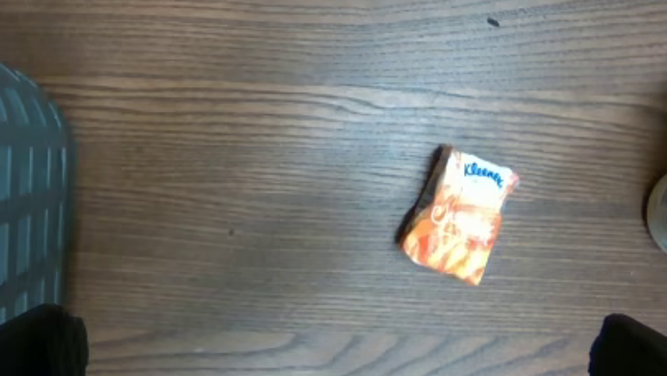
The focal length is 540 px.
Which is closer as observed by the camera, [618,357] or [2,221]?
[618,357]

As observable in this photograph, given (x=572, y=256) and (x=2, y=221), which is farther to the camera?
(x=572, y=256)

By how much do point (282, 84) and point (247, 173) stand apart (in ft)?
0.204

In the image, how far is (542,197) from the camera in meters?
0.359

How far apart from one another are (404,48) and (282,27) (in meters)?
0.081

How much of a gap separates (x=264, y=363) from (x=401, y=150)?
16.6 centimetres

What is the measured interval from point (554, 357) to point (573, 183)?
0.118 meters

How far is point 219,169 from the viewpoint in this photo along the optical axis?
34.8cm

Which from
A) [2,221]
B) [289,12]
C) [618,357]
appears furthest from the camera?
[289,12]

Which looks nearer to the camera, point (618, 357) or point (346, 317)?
point (618, 357)

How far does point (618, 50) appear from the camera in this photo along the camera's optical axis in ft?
1.155

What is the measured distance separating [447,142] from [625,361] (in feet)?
0.896

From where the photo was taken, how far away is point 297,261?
1.167 feet

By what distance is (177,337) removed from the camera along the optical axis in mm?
357

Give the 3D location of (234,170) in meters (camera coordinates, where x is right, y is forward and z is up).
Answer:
(-0.064, 0.349, 0.012)

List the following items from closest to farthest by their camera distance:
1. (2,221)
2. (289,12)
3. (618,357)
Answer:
(618,357)
(2,221)
(289,12)

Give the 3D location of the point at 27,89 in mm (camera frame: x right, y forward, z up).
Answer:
(-160, 275, 51)

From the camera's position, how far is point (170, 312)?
0.356 m

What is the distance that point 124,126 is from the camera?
0.344 m

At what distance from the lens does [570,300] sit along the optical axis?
366 mm

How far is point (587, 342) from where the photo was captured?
36.9 centimetres

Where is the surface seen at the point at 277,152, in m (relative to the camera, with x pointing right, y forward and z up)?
(-0.036, 0.349, 0.023)

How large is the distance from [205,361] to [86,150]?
15.8 cm
